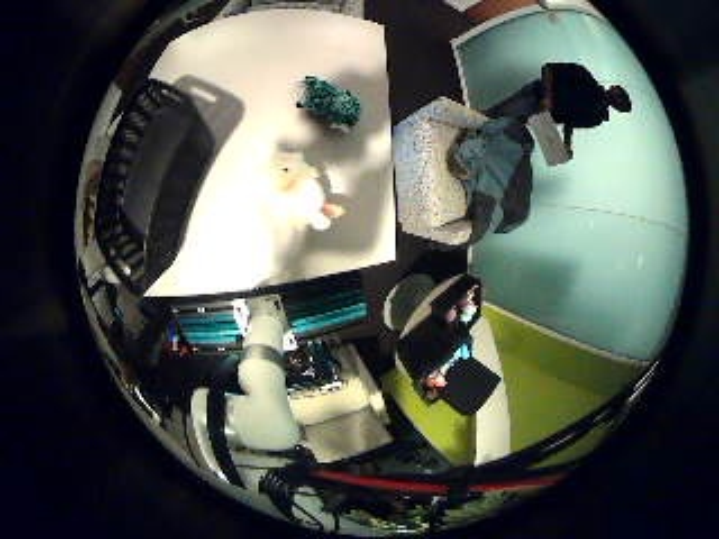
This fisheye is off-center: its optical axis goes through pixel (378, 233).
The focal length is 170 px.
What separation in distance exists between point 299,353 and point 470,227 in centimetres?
102.8

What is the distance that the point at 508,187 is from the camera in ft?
3.02

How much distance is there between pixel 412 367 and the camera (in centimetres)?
70.5

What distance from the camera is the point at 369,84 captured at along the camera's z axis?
14.18 inches

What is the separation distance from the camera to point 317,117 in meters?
0.32

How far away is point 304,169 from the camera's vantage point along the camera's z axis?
0.888ft

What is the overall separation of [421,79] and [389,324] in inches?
95.01

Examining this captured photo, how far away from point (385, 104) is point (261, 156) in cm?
33.6

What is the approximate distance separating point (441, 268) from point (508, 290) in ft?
3.10

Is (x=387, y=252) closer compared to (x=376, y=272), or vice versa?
(x=387, y=252)

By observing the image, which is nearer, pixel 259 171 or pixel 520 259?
pixel 259 171

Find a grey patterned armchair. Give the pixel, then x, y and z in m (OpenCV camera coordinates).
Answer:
(432, 169), at (0.292, -0.331, 0.887)

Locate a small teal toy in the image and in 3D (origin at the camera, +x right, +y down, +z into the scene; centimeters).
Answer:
(329, 102), at (-10.2, -25.2, 27.6)

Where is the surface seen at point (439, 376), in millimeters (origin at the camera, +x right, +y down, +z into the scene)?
(320, 802, 688)

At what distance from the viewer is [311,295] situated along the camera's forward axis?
41.3cm

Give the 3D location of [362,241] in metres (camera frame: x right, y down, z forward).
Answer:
(-0.043, 0.032, 0.416)

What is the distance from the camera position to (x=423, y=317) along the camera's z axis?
968 mm

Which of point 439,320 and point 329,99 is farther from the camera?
point 439,320

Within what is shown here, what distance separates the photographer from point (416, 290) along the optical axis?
5.067 feet

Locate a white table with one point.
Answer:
(225, 79)
